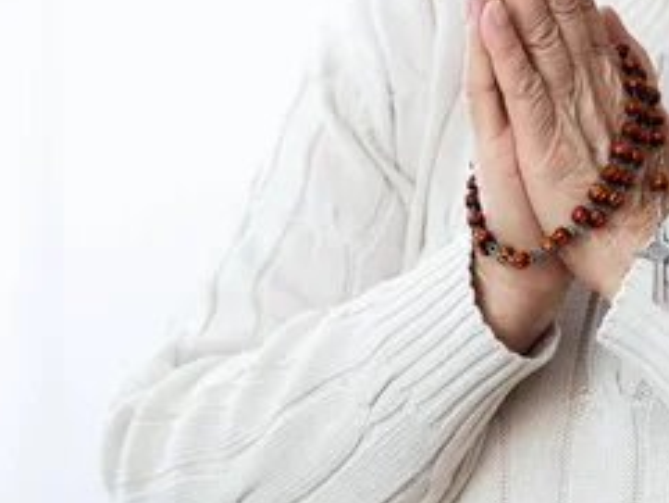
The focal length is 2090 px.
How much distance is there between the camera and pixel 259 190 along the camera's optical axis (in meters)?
1.54

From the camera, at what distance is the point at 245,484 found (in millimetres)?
1420

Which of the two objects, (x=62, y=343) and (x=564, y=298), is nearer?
(x=564, y=298)

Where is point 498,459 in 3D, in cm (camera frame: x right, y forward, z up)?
(11, 143, -14)

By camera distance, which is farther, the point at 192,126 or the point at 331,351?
the point at 192,126

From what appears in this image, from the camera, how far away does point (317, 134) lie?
153 cm

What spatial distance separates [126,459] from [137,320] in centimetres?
190

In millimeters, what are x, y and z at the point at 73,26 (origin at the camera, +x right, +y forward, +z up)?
(-415, 3364, 359)

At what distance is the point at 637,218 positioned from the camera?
134 centimetres

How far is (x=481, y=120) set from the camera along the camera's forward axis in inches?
53.6

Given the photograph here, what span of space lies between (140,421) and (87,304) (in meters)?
1.88

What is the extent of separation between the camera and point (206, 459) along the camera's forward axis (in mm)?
1437

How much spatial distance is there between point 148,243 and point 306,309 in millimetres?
1901

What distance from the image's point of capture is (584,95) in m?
1.34

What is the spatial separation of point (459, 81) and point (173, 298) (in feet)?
6.20

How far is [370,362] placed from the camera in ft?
4.61

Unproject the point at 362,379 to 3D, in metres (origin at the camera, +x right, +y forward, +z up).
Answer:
(0.02, 1.40, -0.08)

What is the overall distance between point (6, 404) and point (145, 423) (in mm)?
1678

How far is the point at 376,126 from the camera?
1.53 m

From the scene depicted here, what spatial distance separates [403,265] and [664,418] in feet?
0.77

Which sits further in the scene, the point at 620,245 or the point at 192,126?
the point at 192,126
